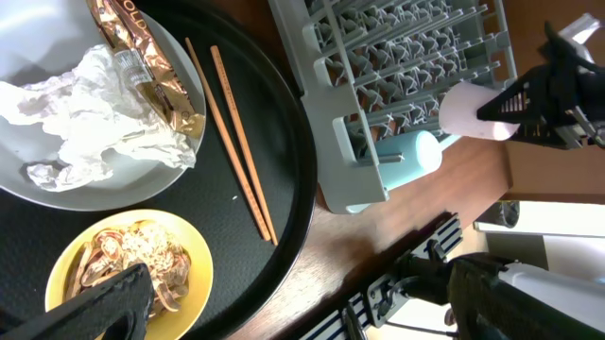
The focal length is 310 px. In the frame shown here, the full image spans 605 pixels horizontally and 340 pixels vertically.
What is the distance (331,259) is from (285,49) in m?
0.289

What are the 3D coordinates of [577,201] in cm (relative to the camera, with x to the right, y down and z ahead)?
(65.6, 7.4, 72.7)

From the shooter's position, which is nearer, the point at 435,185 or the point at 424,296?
the point at 424,296

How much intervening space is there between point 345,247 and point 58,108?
0.370m

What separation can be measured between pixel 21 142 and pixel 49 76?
5.8 cm

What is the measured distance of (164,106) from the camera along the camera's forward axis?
28.0 cm

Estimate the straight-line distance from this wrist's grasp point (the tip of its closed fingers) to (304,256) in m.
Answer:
0.322

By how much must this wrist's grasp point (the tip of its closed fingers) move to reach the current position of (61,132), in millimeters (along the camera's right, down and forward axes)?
(-181, -62, 134)

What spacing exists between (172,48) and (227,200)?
0.539ft

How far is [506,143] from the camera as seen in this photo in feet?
2.674

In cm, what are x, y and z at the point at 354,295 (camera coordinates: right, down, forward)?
(7.4, 17.8, 43.9)

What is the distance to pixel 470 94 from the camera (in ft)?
1.399

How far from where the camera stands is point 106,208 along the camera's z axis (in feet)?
0.850

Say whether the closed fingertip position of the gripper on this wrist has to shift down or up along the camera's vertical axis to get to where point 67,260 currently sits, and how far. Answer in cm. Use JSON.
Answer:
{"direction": "down", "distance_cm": 3.6}

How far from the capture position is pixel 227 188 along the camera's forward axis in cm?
34.4

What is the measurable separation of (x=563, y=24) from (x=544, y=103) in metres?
0.531

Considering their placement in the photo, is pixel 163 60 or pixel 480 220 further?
pixel 480 220

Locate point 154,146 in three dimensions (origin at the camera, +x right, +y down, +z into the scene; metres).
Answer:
(-0.140, -0.023, 0.288)

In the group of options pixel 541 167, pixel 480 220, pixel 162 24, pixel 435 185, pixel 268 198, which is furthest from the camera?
pixel 480 220

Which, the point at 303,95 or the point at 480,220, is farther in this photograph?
the point at 480,220

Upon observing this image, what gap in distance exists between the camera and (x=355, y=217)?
0.469m

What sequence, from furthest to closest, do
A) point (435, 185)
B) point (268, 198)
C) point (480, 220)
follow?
point (480, 220), point (435, 185), point (268, 198)

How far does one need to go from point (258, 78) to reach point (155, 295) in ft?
0.849

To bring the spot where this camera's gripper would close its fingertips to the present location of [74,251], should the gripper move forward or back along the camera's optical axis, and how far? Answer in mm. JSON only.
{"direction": "forward", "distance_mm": 145}

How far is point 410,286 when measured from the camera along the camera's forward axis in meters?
0.468

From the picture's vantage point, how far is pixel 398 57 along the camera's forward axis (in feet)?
1.742

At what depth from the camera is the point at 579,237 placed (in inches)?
85.40
